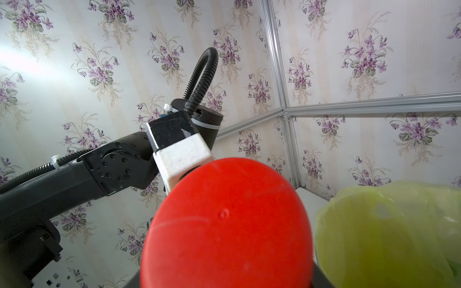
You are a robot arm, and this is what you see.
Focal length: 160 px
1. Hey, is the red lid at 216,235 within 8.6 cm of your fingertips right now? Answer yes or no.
yes
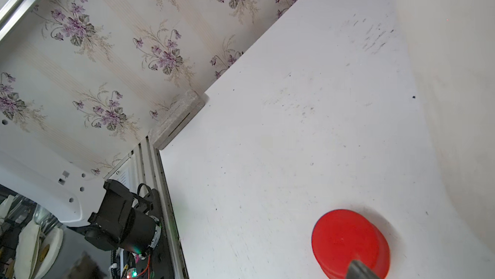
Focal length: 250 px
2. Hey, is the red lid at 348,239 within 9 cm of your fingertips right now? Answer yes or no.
no
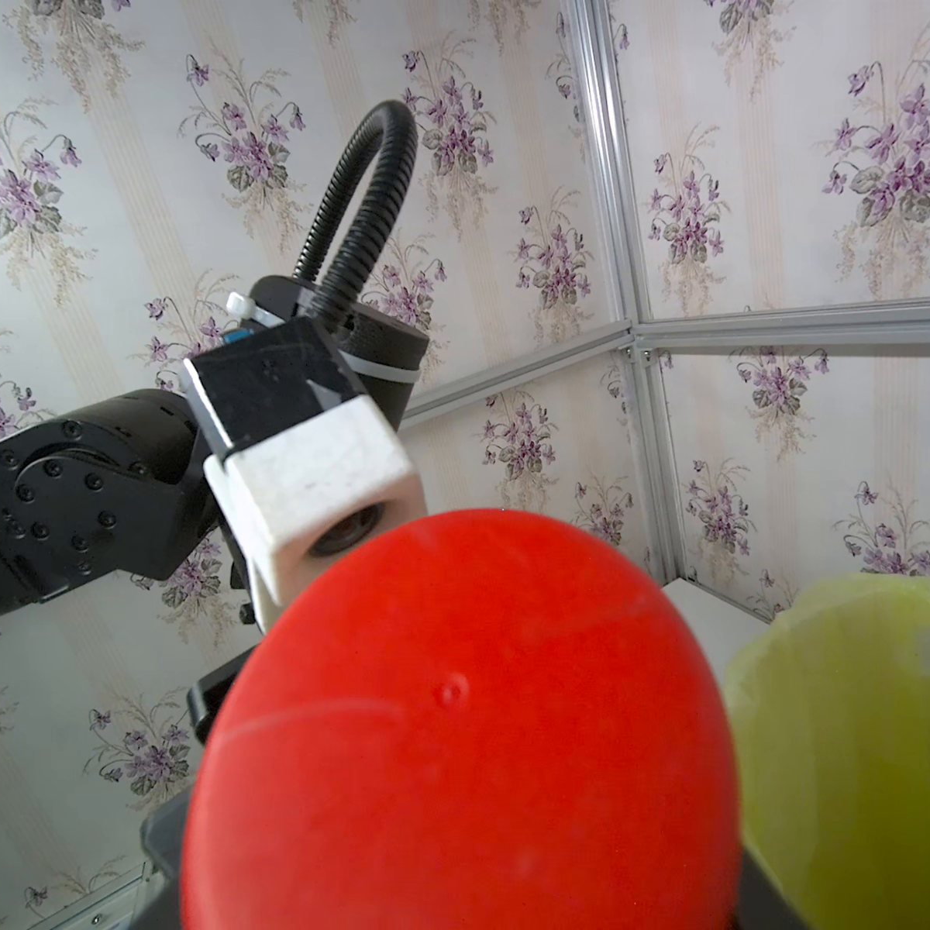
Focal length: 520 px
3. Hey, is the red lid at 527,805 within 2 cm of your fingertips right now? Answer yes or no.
no
